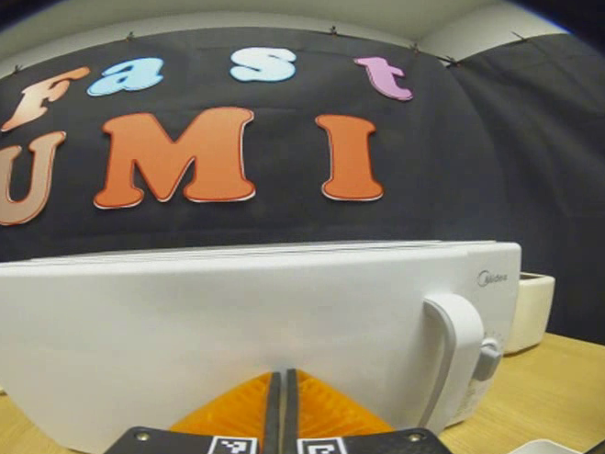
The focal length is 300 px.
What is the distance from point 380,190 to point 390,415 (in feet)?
2.197

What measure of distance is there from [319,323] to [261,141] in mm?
616

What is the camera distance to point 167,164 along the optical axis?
61.9 cm

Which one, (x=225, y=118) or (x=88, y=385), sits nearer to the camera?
(x=88, y=385)

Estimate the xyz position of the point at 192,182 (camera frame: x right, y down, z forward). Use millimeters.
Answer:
(-249, -121, 634)

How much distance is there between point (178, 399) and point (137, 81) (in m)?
0.852

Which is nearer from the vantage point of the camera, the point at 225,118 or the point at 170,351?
the point at 170,351

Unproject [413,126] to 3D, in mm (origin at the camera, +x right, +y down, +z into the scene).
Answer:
(336, -348, 796)

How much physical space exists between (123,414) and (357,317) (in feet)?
0.516

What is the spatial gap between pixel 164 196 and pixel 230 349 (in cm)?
58.2

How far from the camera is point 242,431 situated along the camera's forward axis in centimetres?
7.6

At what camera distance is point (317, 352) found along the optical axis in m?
0.139

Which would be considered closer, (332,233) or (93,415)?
(93,415)

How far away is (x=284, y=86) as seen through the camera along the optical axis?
2.288 ft

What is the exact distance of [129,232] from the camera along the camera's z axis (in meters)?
0.600

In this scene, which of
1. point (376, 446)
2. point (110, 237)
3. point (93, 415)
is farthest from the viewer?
point (110, 237)

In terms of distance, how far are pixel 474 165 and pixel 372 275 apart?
923 mm

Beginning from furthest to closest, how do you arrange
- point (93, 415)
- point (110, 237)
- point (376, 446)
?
point (110, 237)
point (93, 415)
point (376, 446)

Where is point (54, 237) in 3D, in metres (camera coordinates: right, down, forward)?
(-0.618, 0.007, 0.546)

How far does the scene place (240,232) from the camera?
0.657 metres

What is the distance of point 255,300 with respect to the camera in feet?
0.434

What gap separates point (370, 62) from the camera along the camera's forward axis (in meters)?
0.793

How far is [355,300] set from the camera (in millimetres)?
143
